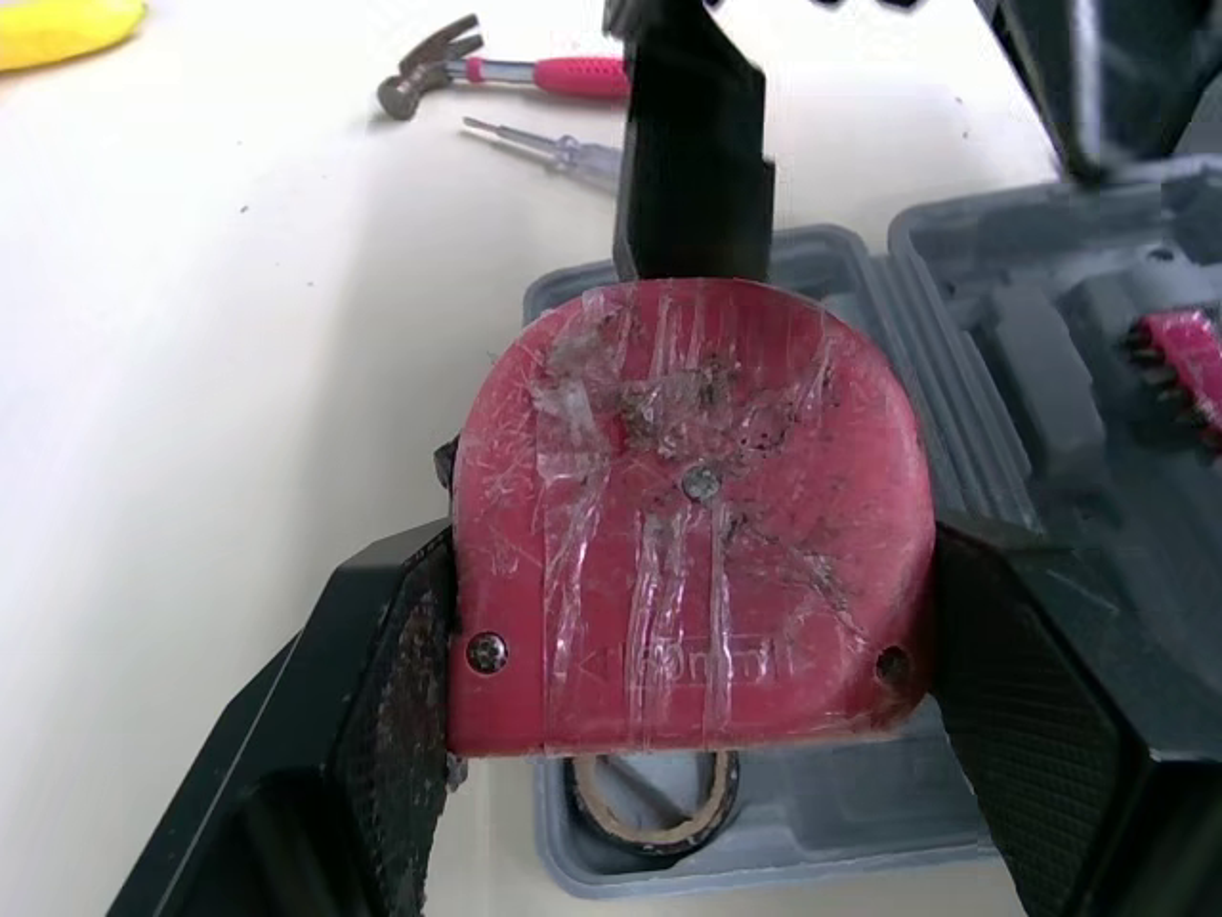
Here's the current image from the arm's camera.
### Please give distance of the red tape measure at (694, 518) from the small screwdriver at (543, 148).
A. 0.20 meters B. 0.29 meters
B.

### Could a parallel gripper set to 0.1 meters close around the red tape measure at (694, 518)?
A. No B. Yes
B.

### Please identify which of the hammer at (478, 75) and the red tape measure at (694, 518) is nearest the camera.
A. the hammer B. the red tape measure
B.

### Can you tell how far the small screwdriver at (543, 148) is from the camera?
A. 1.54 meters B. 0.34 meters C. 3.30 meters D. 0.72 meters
B.

